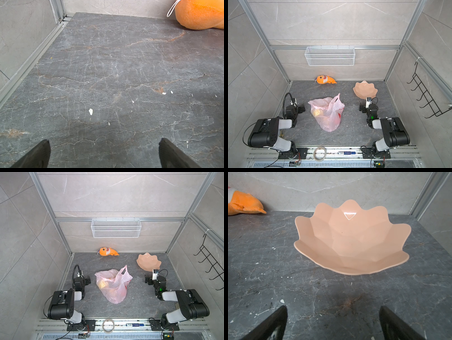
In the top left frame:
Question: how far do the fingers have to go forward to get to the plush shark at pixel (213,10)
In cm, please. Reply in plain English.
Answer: The approach depth from the fingertips to the plush shark at pixel (213,10) is about 21.1 centimetres.

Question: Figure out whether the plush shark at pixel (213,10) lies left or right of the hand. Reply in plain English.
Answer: The lateral correction needed for the plush shark at pixel (213,10) is to the right.

